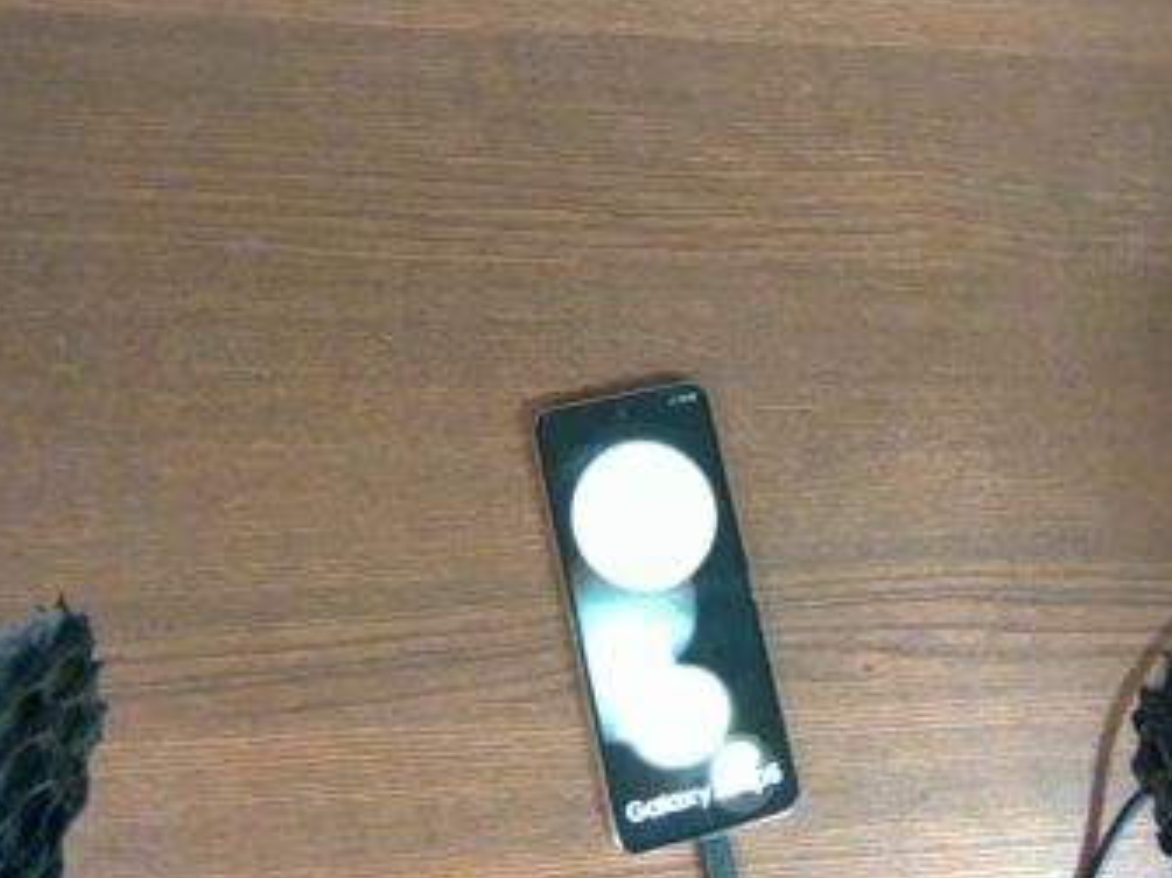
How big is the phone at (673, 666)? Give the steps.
Actual span ≈ 16.5 cm
Opposite edges: (609, 397), (712, 829)
Span in pixels = √((712 - 609)² + (829 - 397)²) = 444 px
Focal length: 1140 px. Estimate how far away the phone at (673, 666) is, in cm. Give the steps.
Depth = focal length · actual span / span in pixels = 1140 · 16.5 / 444 = 42.4 cm
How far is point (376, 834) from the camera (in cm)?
40.0
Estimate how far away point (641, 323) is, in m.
0.471
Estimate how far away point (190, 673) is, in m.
0.403
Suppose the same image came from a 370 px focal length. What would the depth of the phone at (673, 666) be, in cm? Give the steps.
Depth = focal length · actual span / span in pixels = 370 · 16.5 / 444 = 13.8 cm
